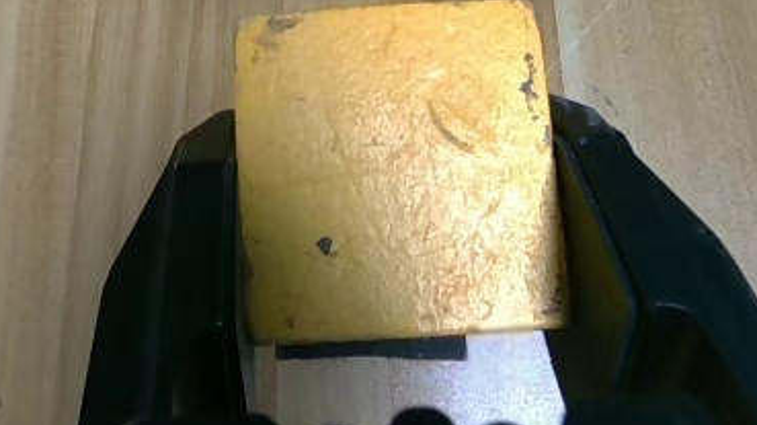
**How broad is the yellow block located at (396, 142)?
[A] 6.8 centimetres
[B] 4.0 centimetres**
B

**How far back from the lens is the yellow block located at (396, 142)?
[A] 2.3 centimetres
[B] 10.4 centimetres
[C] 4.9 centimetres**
B

